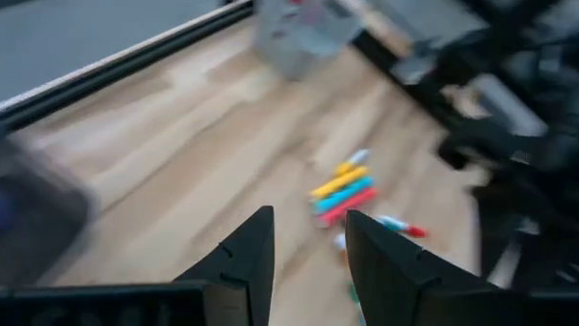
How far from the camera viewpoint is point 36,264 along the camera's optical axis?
300 millimetres

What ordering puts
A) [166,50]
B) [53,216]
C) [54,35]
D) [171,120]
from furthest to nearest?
1. [54,35]
2. [166,50]
3. [171,120]
4. [53,216]

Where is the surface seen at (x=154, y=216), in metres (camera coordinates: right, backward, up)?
(-0.160, -0.366, -0.063)

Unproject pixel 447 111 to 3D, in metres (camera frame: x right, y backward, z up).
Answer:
(0.349, -0.691, 0.114)

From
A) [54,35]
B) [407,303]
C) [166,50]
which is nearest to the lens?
[407,303]

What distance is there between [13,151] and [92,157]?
0.275 feet

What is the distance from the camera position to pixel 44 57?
4.024 ft

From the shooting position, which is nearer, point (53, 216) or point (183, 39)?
point (53, 216)

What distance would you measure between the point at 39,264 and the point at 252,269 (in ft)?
1.132

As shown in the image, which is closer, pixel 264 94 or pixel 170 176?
pixel 170 176

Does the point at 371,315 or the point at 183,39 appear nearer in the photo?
the point at 371,315

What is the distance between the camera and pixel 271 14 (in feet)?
1.670

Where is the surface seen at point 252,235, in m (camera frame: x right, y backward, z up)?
(-0.010, -0.082, -0.019)

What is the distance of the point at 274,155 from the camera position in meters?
0.475

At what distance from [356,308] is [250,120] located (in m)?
0.311

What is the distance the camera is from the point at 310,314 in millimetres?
386

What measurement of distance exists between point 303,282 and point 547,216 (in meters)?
0.267

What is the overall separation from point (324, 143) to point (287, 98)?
0.100 m

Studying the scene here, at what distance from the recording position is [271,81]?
54.6cm

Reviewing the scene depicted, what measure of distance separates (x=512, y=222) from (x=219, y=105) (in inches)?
15.40

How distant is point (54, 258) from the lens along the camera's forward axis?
12.13 inches

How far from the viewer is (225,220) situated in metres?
0.399

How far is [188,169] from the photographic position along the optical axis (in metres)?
0.410
